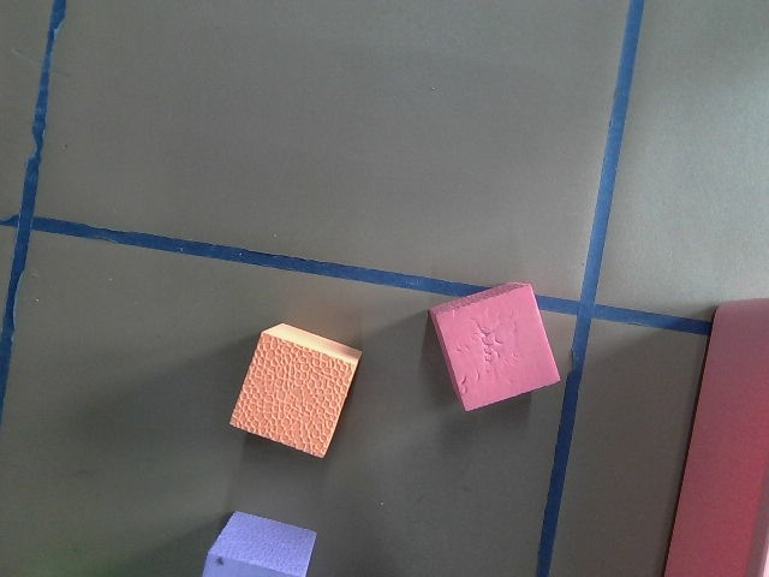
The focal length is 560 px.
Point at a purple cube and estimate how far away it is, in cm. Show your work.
Position in the image: (255, 546)
Endpoints: (214, 544), (313, 544)
Size in the image = 313 - 214 = 99 px
Real size: about 6.5 cm
Distance from the camera = focal length * real size / size in the image = 560 * 6.5 / 99 = 36.8 cm
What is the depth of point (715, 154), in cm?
38.5
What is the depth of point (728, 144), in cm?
38.5
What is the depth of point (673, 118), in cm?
38.5
